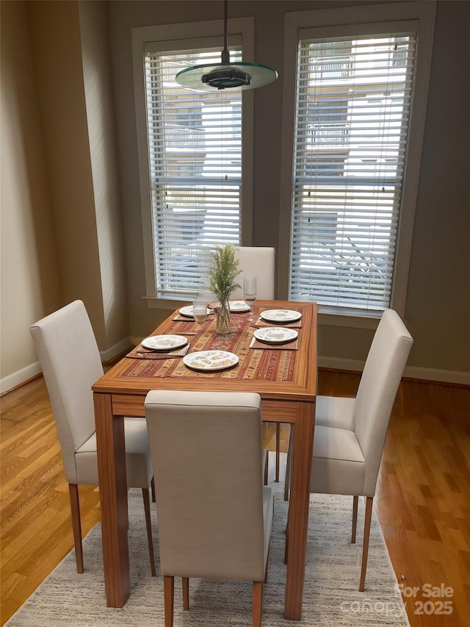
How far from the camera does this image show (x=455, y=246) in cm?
336

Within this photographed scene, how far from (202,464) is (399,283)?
270 centimetres

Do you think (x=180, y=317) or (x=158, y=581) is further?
(x=180, y=317)

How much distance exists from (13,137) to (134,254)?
1.29 m

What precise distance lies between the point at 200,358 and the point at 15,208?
245cm

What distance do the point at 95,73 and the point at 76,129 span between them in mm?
456

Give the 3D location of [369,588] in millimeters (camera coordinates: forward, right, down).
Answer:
(1798, 524, 1068)

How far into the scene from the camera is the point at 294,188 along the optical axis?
3.62 meters

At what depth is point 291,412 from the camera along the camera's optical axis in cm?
150

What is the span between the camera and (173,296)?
4.15 meters

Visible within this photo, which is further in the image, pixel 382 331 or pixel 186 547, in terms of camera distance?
pixel 382 331

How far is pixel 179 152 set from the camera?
3811mm

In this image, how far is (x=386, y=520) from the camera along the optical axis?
217 cm

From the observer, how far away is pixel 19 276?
11.6ft

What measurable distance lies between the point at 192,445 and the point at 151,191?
10.2ft

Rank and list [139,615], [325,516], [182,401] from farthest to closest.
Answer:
1. [325,516]
2. [139,615]
3. [182,401]

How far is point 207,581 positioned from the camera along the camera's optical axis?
1.84 meters

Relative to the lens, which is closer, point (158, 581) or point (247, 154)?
point (158, 581)

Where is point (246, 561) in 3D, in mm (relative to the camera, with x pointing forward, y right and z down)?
(1385, 34, 744)

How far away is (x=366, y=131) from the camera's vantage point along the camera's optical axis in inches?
132

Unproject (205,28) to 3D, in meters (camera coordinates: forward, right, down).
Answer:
(3.46, -0.22, -2.13)

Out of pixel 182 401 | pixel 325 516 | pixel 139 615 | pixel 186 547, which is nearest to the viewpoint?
pixel 182 401

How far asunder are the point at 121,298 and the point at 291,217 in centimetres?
168
